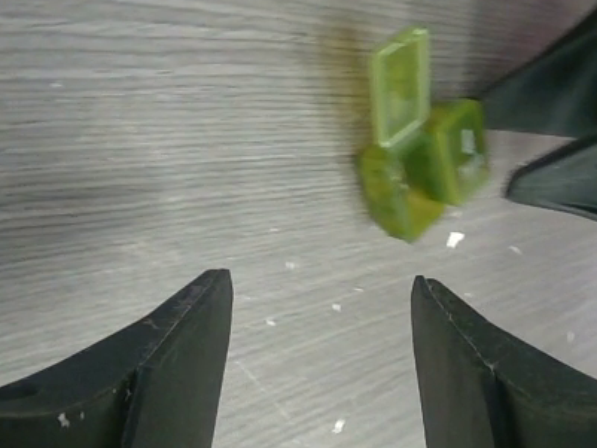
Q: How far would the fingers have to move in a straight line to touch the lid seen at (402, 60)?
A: Approximately 0.094 metres.
